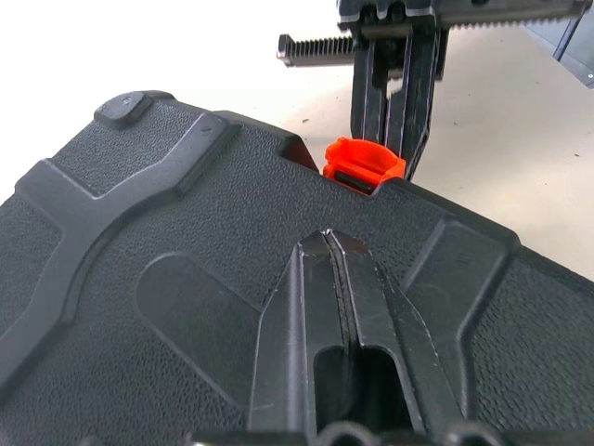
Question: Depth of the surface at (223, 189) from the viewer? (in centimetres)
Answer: around 13.0 centimetres

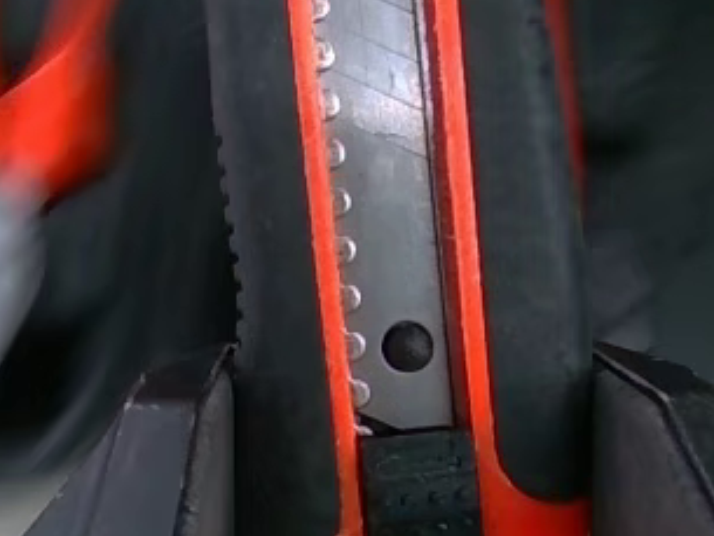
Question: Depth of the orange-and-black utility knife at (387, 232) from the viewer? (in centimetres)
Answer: around 9.5 centimetres

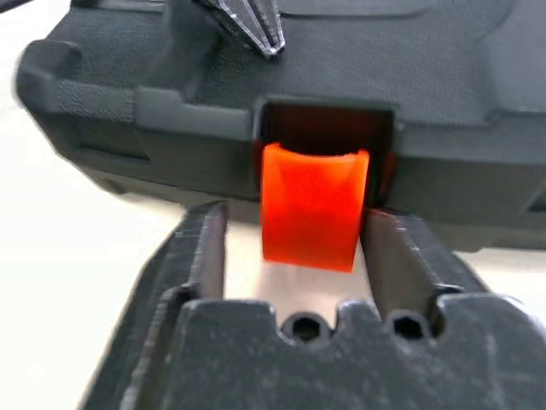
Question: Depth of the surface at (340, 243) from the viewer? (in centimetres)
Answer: around 9.7 centimetres

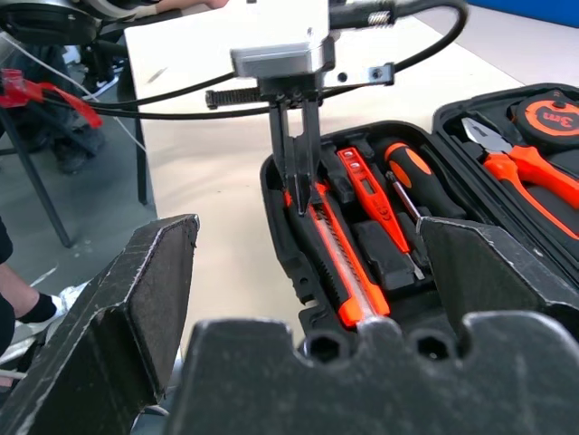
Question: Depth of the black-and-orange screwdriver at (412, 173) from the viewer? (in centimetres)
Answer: around 25.9 centimetres

